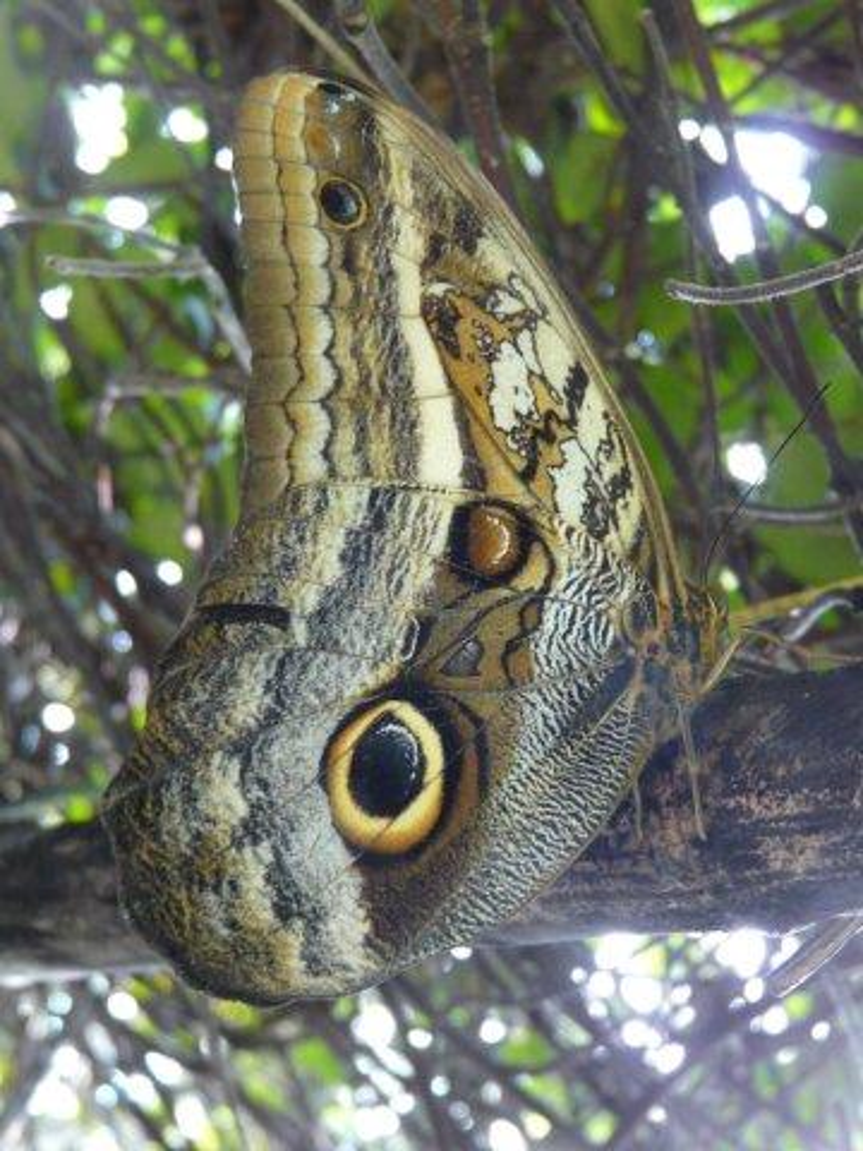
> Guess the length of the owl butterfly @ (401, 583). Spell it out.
eighty-five millimetres
